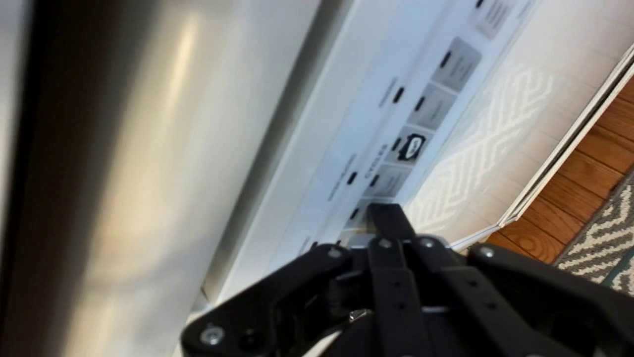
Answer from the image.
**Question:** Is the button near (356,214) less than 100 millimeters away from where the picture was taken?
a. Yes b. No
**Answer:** b

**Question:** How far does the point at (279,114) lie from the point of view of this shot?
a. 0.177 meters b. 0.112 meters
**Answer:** b

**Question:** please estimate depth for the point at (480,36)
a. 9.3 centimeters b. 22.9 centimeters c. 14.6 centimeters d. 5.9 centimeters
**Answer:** c

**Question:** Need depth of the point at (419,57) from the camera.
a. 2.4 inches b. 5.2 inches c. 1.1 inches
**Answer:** b

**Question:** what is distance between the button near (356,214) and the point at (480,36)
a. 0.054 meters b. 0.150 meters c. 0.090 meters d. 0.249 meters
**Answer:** c

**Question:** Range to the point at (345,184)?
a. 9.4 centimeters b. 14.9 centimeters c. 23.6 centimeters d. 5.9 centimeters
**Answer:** b

